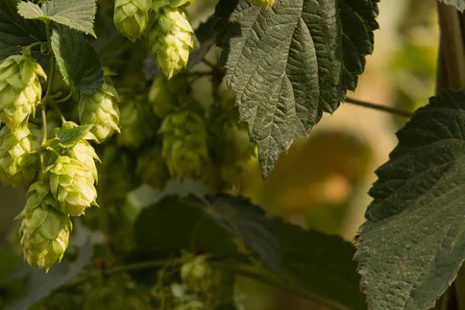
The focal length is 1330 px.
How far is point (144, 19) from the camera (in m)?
0.589
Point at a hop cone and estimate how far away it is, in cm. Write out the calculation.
Pixel: (43, 227)
Endpoints: (39, 181), (46, 270)
Apparent size = sqrt((46 - 39)^2 + (270 - 181)^2) = 89 px
True size ≈ 3.8 cm
Distance = focal length * true size / apparent size = 1330 * 3.8 / 89 = 56.8 cm
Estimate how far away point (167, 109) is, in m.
0.715
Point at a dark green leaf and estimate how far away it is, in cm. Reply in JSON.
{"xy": [299, 45], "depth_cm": 61.9}
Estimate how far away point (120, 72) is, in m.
0.789
